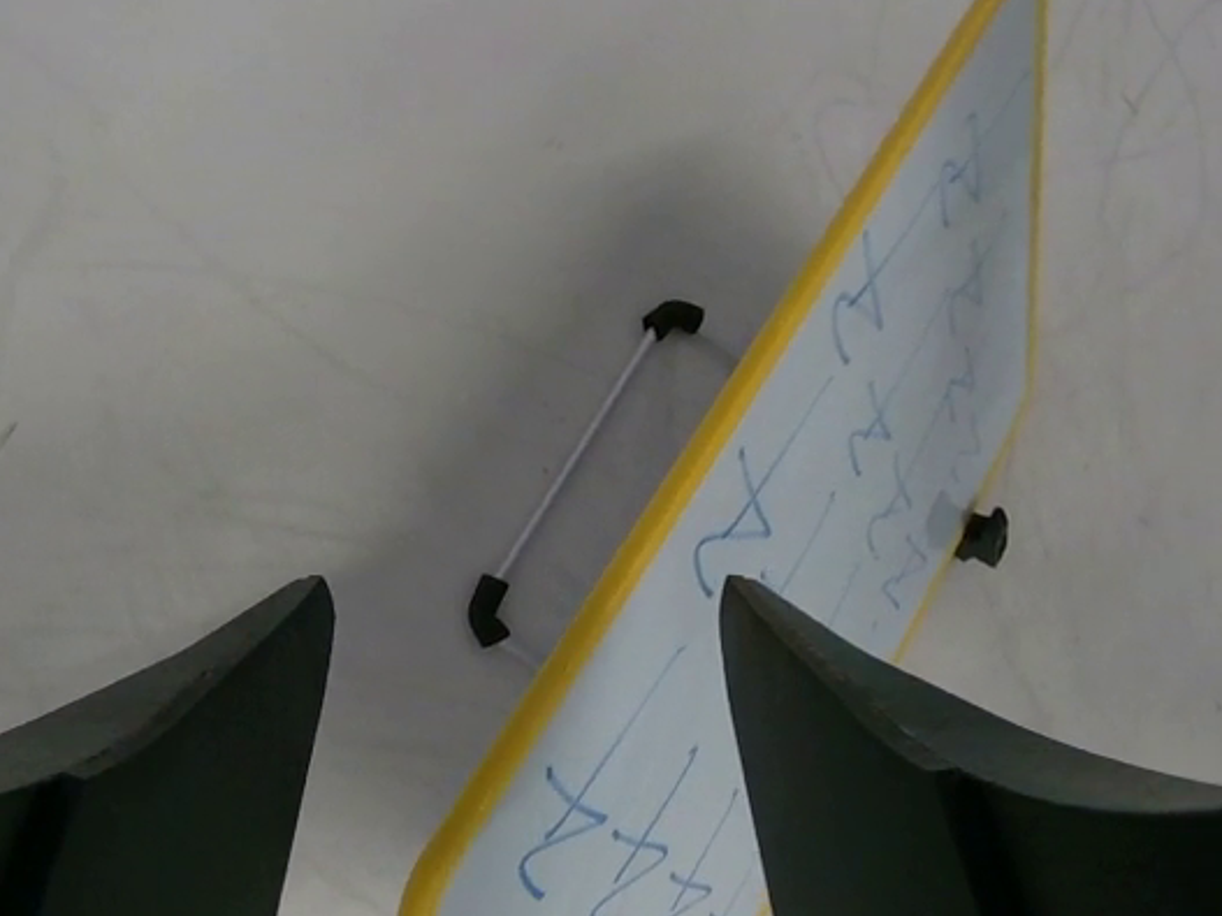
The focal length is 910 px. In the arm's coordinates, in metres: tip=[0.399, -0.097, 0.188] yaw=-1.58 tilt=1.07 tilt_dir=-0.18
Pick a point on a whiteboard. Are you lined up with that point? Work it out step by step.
Whiteboard: at (587, 887)
Where the gripper would land if it went straight down: (376, 618)
Error right in the picture ≈ 0.035 m
Error up in the picture ≈ -0.064 m
Picture right, in the arm's axes = (cos(yaw), sin(yaw)) = (cos(-1.58), sin(-1.58)) = (-0.009, -1.000)
Picture up, in the arm's axes = (-sin(yaw), cos(yaw)) = (1.000, -0.009)
Move = error right × picture right + error up × picture up = 0.035 × (-0.009, -1.000) + (-0.064) × (1.000, -0.009) = (-0.064, -0.034) m
Target = tip + move = (0.399, -0.097) + (-0.064, -0.034) = (0.335, -0.131) m
Distance to move = √((-0.064)² + (-0.034)²) = 0.072 m
Lined up (within 0.02 m)? 0.072 ≥ 0.02, so no
